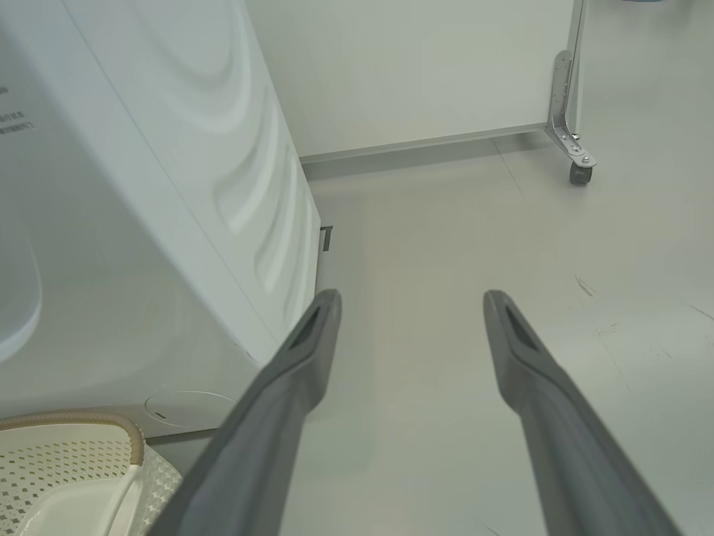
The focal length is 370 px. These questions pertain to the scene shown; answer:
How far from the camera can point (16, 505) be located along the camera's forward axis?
48.4 cm

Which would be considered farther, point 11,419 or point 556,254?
point 556,254

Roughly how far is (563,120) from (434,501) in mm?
908

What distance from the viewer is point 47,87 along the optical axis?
0.728 ft

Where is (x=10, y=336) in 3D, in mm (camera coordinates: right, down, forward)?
(-342, 68, 377)

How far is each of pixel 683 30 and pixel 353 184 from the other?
175.2 centimetres

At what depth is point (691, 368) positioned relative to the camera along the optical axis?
0.462 m

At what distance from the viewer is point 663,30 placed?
1.520 metres

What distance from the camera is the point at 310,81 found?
0.841m

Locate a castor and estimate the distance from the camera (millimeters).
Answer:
[580, 173], 784 millimeters

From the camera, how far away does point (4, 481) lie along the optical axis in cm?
47.6

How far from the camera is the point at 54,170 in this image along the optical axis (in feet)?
0.823

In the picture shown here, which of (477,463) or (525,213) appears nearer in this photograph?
(477,463)

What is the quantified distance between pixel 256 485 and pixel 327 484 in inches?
18.57

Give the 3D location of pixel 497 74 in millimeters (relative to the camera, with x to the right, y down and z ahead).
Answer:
(316, -439, 822)

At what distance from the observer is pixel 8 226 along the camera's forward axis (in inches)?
11.62

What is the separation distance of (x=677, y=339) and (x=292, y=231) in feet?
2.096

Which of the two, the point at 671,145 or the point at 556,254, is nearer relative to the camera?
the point at 556,254
